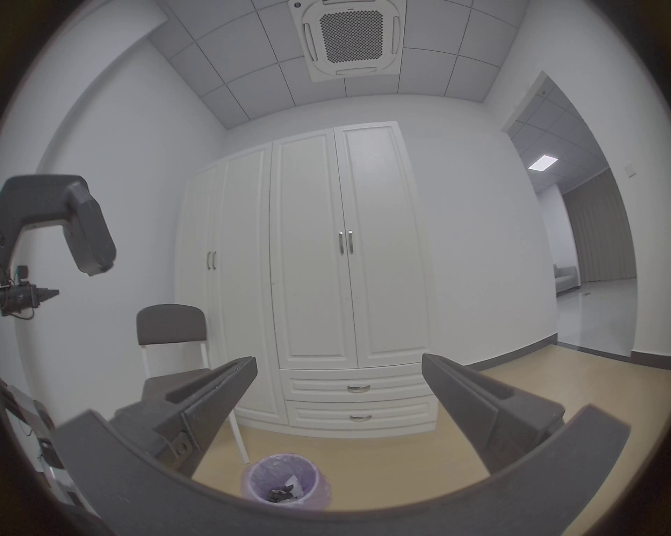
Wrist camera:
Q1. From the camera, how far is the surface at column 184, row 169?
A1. around 49.2 in

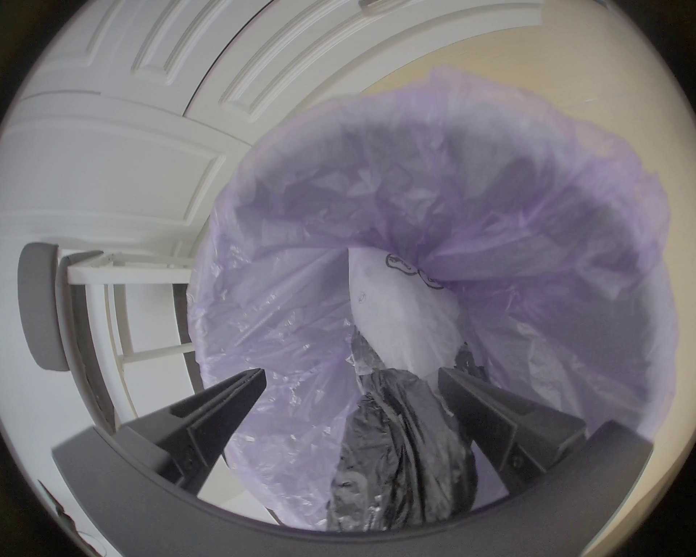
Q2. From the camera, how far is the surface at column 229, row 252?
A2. around 3.6 in

